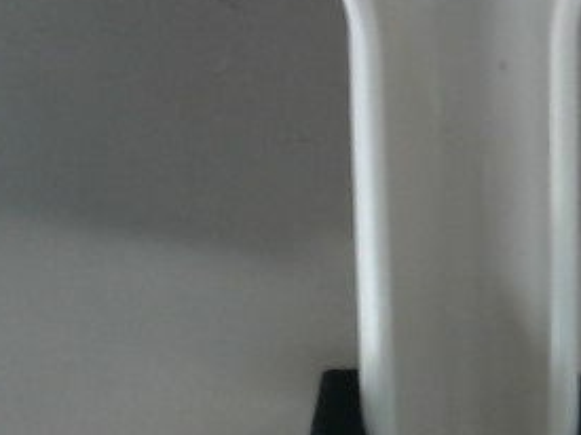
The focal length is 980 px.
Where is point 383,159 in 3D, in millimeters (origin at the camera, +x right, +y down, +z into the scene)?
(13, -8, 135)

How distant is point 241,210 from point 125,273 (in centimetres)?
2.8

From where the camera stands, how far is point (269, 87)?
199 millimetres

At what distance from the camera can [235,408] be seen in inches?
8.47

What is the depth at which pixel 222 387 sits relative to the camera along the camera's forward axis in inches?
8.42

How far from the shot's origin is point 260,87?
0.20 m

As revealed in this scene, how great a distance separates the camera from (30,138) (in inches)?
8.01

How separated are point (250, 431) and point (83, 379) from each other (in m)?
0.04

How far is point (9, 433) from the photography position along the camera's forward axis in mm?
218

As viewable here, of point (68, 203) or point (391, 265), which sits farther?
point (68, 203)

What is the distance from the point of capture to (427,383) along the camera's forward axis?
14.0 cm

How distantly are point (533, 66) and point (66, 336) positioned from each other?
0.402 ft

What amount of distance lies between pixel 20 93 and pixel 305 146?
2.27 inches

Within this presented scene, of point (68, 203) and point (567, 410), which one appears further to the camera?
point (68, 203)

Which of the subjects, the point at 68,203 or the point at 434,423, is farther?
the point at 68,203

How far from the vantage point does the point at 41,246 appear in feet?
0.68

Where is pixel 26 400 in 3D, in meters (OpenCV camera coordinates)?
(-0.056, 0.039, 0.216)

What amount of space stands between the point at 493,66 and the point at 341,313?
8.6cm

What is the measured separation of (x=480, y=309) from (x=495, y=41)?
0.126 feet

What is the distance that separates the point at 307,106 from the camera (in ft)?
0.66

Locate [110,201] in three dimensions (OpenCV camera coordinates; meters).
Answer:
(-0.037, -0.003, 0.206)
